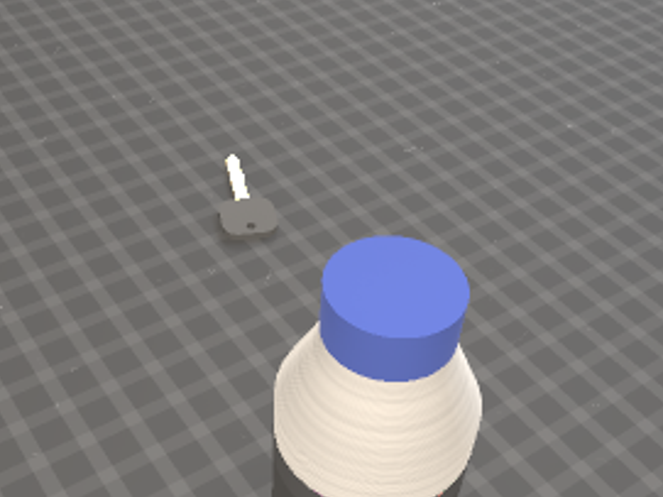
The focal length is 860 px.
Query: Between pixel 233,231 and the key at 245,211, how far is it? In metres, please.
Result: 0.014 m
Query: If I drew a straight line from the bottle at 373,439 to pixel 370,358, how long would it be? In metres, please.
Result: 0.020 m
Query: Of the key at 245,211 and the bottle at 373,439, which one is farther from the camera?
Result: the key
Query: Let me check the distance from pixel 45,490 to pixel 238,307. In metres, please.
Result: 0.100 m
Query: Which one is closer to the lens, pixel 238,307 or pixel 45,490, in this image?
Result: pixel 45,490
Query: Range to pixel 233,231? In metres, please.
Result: 0.356 m
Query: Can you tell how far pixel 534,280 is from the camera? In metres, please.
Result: 0.349 m
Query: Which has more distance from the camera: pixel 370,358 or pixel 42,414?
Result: pixel 42,414
